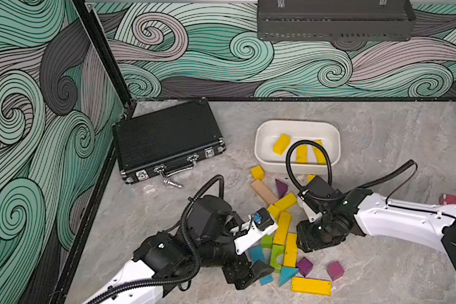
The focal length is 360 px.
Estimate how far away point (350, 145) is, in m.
1.11
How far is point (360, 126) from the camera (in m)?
1.17
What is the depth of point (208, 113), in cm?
113.6
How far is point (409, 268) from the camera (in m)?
0.87
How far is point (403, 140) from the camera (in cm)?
112.7
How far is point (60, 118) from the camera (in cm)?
91.7
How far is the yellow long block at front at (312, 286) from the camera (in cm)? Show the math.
Real size ≈ 9.5 cm
Edges: (291, 284), (332, 288)
Apparent size = √((332 - 291)² + (288 - 284)²) = 41 px
Distance = focal length · real size / apparent size = 360 · 9.5 / 41 = 83.4 cm
